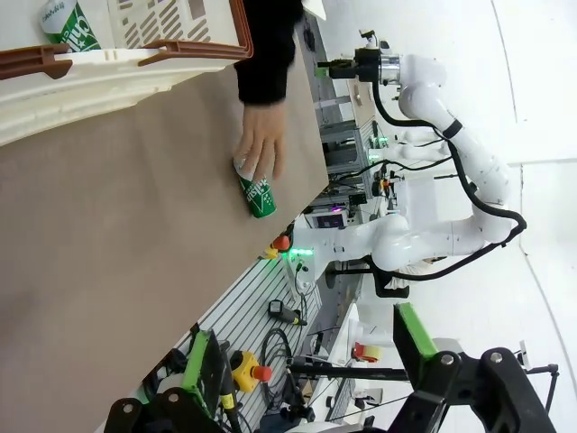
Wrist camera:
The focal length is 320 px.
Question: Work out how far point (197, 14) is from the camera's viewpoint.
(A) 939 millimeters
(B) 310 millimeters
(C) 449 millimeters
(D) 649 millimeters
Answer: B

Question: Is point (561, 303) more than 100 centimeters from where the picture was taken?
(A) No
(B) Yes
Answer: B

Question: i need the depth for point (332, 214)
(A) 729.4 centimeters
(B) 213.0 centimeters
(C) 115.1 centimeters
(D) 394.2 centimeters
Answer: D

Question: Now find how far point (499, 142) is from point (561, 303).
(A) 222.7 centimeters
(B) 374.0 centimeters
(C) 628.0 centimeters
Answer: A

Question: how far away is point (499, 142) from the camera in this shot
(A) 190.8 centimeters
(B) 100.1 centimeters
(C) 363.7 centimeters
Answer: C

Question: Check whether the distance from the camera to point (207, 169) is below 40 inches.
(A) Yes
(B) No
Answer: A

